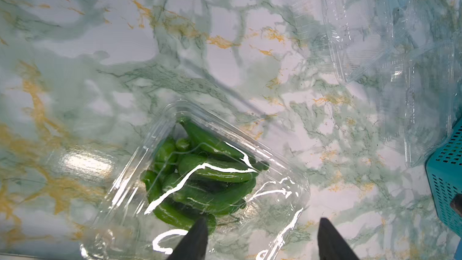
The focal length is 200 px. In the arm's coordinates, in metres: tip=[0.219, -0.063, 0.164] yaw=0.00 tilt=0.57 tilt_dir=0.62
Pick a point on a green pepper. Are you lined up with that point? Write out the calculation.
Green pepper: at (191, 160)
Spot straight below the gripper: (200, 149)
Error right in the picture ~ -0.010 m
Error up in the picture ~ -0.007 m
Picture right, in the arm's axes = (cos(yaw), sin(yaw)) = (cos(0.00), sin(0.00)) = (1.000, 0.000)
Picture up, in the arm's axes = (-sin(yaw), cos(yaw)) = (0.000, 1.000)
Move = error right * picture right + error up * picture up = -0.010 * (1.000, 0.000) + (-0.007) * (0.000, 1.000) = (-0.010, -0.007) m
Target = tip + move = (0.219, -0.063) + (-0.010, -0.007) = (0.209, -0.070) m
Distance to move = sqrt((-0.010)**2 + (-0.007)**2) = 0.012 m
Lined up (within 0.02 m)? 0.012 < 0.02, so yes
